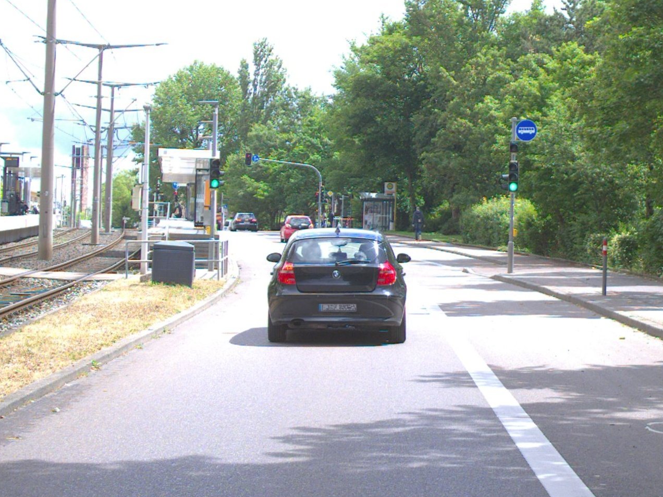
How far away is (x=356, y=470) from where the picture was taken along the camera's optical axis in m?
10.9

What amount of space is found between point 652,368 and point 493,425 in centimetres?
591

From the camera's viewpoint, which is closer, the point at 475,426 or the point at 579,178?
the point at 475,426

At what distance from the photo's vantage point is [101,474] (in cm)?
1070

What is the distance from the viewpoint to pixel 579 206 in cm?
6344

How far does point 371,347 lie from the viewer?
2177 centimetres

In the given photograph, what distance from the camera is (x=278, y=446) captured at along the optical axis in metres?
12.1

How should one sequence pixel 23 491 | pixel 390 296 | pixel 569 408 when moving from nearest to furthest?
pixel 23 491 < pixel 569 408 < pixel 390 296

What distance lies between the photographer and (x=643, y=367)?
18.8 meters

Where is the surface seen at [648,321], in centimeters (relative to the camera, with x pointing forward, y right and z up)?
(2560, 456, -104)

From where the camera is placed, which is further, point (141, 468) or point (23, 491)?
point (141, 468)

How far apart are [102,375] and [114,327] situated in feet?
16.2

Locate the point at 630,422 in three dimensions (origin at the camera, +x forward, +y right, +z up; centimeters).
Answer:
(1379, 232, -134)

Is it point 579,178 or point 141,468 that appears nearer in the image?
point 141,468

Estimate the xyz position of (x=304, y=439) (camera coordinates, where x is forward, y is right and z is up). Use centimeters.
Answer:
(1244, -19, -132)

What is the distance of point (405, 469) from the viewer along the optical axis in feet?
36.5

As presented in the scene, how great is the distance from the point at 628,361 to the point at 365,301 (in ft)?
10.4

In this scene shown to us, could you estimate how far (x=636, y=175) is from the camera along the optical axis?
45290 mm

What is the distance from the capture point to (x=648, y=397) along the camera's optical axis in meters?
15.7

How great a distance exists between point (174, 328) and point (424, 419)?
10.2 m

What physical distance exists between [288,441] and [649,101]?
20.7m

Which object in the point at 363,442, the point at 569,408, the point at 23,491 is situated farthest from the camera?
the point at 569,408

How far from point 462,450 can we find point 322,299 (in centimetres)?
885
